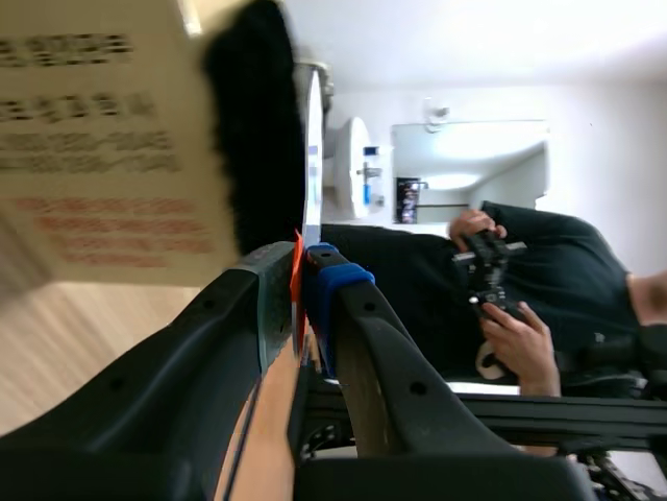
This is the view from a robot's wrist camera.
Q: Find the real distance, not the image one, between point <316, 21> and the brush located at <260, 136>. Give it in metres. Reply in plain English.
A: The Euclidean distance from point <316, 21> to the brush located at <260, 136> measures 1.92 meters.
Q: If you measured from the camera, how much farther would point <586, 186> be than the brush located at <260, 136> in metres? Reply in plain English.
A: The range offset of point <586, 186> beyond the brush located at <260, 136> is 2.15 meters.
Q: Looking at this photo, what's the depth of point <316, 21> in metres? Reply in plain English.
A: Measured from the camera, point <316, 21> is 1.78 meters away.
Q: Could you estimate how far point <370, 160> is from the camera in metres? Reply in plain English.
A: In this image, the depth of point <370, 160> is roughly 2.51 meters.
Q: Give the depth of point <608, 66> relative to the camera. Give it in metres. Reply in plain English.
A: The camera is separated from point <608, 66> by 2.01 meters.
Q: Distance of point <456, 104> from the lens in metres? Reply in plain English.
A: Seen from the camera, point <456, 104> lies at a depth of 2.38 meters.
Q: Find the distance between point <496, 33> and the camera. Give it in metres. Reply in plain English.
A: From the lens, point <496, 33> is about 1.81 meters away.
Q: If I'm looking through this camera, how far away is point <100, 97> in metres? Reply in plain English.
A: From where the picture was taken, point <100, 97> is about 0.12 meters away.
